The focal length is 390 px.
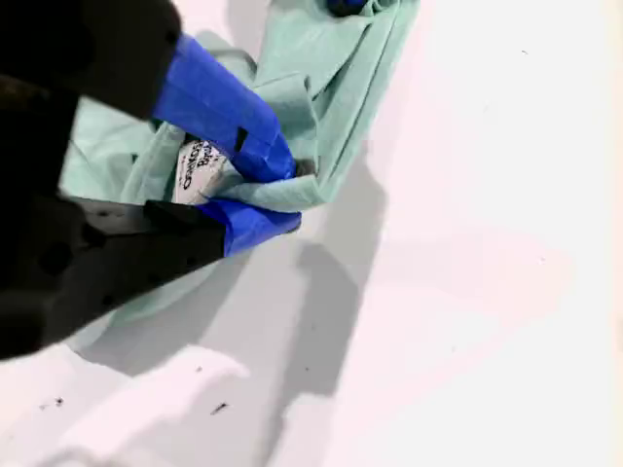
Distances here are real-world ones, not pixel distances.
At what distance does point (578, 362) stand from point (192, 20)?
0.807ft

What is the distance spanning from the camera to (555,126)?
5.34 inches

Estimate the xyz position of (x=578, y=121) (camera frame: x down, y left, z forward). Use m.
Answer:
(-0.041, -0.093, 0.133)

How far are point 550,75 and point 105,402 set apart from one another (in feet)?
0.73

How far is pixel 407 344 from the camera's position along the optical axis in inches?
5.18

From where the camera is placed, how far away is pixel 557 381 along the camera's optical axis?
112 mm

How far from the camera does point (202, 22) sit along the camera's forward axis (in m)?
0.22

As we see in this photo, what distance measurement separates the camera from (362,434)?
127 mm

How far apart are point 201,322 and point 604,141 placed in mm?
162

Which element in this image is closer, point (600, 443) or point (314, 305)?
point (600, 443)

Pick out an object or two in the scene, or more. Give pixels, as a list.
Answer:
- label [196,165]

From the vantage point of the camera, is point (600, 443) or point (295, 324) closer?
point (600, 443)

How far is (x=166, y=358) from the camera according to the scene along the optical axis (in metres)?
0.16

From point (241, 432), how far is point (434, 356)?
7.4 centimetres

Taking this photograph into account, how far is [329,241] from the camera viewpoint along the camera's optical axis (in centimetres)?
15.2

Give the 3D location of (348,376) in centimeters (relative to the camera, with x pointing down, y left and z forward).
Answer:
(4.8, -1.2, 13.5)

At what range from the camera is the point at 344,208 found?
155 mm
